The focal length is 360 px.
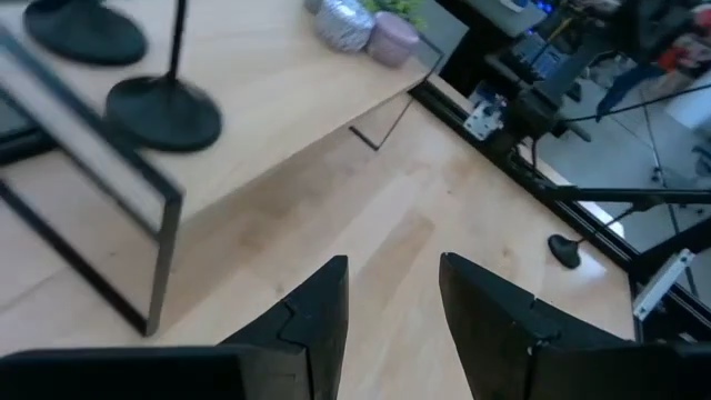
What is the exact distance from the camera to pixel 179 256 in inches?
13.24

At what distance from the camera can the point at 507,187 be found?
0.70m

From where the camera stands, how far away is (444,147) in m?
0.69

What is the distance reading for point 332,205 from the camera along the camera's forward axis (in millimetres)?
466

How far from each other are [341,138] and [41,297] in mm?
400

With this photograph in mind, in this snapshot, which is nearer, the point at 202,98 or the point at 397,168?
the point at 202,98

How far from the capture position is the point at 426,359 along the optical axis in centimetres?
38.8

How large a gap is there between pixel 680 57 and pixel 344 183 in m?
0.44

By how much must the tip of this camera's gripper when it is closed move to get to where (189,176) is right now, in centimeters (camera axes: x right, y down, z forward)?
(-11.3, -3.6, 10.8)

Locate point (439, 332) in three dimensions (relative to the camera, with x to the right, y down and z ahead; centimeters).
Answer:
(9.4, 15.0, 41.8)

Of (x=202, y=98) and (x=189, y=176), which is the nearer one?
(x=189, y=176)

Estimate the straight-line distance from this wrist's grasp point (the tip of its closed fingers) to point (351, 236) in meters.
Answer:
0.34

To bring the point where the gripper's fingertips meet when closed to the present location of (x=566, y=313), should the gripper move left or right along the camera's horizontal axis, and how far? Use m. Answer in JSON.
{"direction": "right", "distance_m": 0.028}

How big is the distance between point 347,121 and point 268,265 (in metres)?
0.17

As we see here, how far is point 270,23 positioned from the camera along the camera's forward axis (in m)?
0.38

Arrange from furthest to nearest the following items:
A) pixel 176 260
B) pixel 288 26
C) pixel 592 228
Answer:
1. pixel 592 228
2. pixel 288 26
3. pixel 176 260

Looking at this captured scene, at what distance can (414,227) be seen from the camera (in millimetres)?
511

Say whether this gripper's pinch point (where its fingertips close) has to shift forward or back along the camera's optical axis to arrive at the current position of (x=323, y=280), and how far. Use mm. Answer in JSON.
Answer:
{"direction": "back", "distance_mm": 24}

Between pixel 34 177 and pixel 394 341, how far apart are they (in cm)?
37.8

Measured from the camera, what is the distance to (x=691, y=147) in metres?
4.30

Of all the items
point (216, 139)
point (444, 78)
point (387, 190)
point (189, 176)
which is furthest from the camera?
point (444, 78)

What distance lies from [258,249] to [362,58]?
0.818 ft

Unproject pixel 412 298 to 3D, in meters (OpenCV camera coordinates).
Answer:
(0.065, 0.113, 0.431)

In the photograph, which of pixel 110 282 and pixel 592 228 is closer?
pixel 110 282

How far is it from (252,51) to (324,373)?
324 millimetres

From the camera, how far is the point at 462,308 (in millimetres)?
88

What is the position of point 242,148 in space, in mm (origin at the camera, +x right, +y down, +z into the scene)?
(-81, -39, 251)
